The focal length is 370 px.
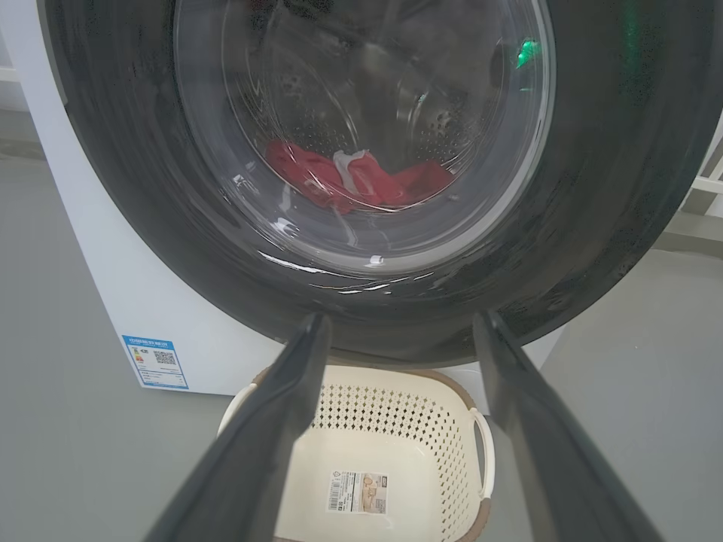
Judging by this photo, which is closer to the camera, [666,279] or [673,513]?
[673,513]

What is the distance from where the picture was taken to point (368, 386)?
0.54 meters

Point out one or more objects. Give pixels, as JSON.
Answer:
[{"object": "clothes", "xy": [364, 181]}]

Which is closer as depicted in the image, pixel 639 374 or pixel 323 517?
pixel 323 517

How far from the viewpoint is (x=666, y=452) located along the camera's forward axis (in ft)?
1.93

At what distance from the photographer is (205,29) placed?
1.040 ft

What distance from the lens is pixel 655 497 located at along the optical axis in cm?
52.2

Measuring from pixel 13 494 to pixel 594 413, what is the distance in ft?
3.00

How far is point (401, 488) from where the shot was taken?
1.692 ft

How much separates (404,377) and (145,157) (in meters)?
0.39

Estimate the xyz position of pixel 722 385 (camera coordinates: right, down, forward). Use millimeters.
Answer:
(821, 258, 724)

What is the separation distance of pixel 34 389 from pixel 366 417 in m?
0.53

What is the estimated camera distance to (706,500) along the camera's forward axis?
51.8 cm

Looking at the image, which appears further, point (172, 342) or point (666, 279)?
point (666, 279)

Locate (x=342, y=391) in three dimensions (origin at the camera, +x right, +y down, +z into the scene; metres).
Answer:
(-0.028, 0.181, 0.544)

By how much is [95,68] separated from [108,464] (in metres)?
0.50

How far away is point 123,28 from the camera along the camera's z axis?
283 millimetres

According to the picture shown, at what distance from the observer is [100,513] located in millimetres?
473
